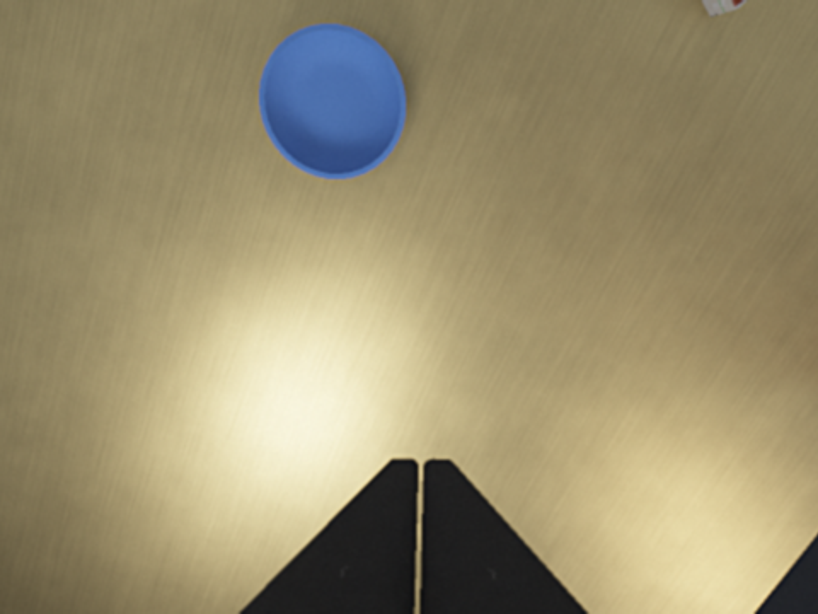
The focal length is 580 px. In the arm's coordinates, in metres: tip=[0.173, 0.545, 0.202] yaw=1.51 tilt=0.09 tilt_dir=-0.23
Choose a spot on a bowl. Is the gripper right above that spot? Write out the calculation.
Bowl: pixel (333, 101)
Spot straight below the gripper: (433, 236)
Offset right in the image: about -0.060 m
Offset up in the image: about 0.078 m
Image right, in the arm's axes = (cos(yaw), sin(yaw)) = (cos(1.51), sin(1.51)) = (0.061, 0.998)
Image up, in the arm's axes = (-sin(yaw), cos(yaw)) = (-0.998, 0.061)
Move = offset right * image right + offset up * image up = -0.060 * (0.061, 0.998) + 0.078 * (-0.998, 0.061) = (-0.082, -0.055) m
Target = tip + move = (0.173, 0.545) + (-0.082, -0.055) = (0.091, 0.490) m
Distance to move = sqrt((-0.082)^2 + (-0.055)^2) = 0.099 m
Lined up (within 0.02 m)? 0.099 >= 0.02, so no
